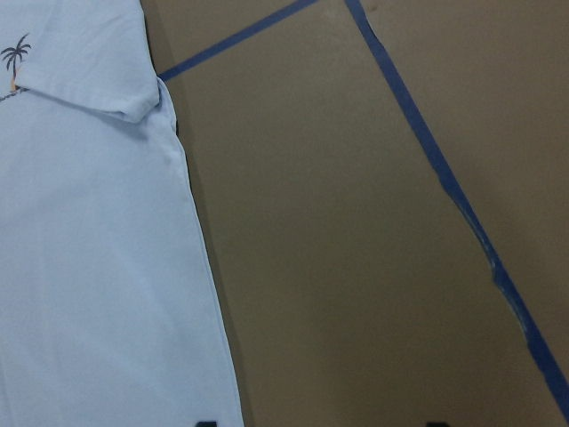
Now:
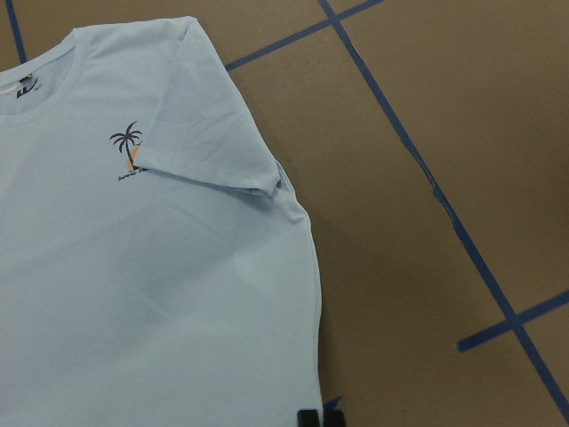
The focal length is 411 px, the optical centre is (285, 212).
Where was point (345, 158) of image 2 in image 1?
[346, 208]
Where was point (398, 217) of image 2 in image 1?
[429, 316]
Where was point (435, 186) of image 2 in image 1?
[496, 264]
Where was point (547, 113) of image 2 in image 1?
out of view
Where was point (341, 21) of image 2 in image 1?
out of view
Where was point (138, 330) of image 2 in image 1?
out of view
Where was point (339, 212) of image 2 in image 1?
[331, 298]
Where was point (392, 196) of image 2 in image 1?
[420, 277]
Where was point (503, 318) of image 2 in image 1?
out of view
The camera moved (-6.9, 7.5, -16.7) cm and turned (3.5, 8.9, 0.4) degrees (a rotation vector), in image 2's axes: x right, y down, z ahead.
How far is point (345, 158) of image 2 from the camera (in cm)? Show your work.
Same point in image 1: (346, 208)
Lens distortion: small
With the camera's turn undone = (346, 208) rotated by (-3.5, -8.9, -0.4) degrees = (282, 233)
Disparity in y = 233 - 158 = 75 px
Pixels from centre = 233 - 212 = 21 px
Depth = (focal length * move down - pixels from centre * move ahead) / disparity = (411 * 7.5 - 21 * (-16.7)) / 75 = (3082.5 - (-350.7)) / 75 = 3433.2 / 75 = 45.8 cm
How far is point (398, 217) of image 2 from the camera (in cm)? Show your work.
Same point in image 1: (429, 316)
Lens distortion: small
With the camera's turn undone = (429, 316) rotated by (-3.5, -8.9, -0.4) degrees = (363, 338)
Disparity in y = 338 - 217 = 121 px
Pixels from centre = 338 - 212 = 126 px
Depth = (focal length * move down - pixels from centre * move ahead) / disparity = (411 * 7.5 - 126 * (-16.7)) / 121 = (3082.5 - (-2104.2)) / 121 = 5186.7 / 121 = 42.9 cm
